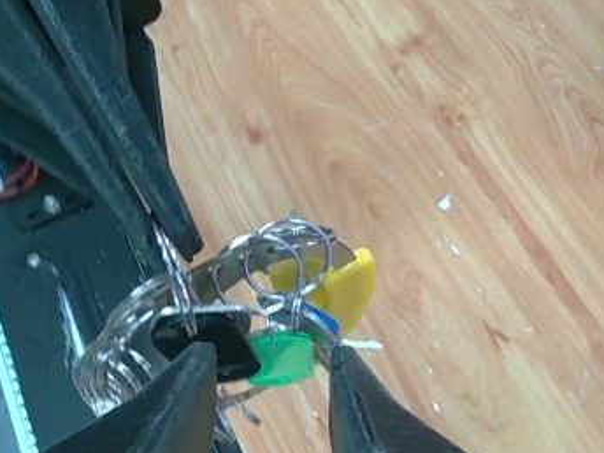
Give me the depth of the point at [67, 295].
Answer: 0.542 m
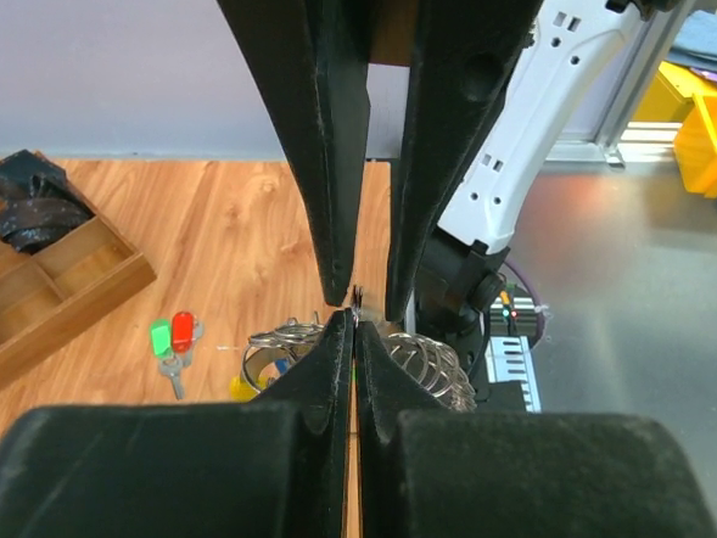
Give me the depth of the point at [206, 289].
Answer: 0.550 m
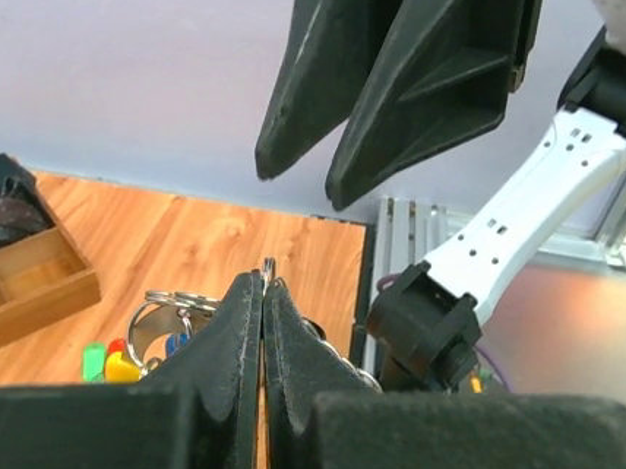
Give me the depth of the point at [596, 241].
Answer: 0.777 m
